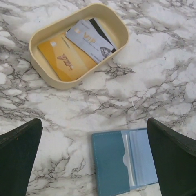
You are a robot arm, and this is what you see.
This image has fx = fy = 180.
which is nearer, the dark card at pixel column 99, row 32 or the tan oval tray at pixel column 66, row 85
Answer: The closer one is the tan oval tray.
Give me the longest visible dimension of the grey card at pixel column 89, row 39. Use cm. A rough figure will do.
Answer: Approximately 9 cm.
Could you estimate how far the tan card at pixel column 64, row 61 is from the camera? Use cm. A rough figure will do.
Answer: 32 cm.
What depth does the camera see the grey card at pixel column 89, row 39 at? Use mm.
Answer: Roughly 344 mm from the viewpoint.
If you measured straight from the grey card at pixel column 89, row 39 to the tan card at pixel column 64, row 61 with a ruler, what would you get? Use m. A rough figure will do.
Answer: They're about 0.07 m apart.
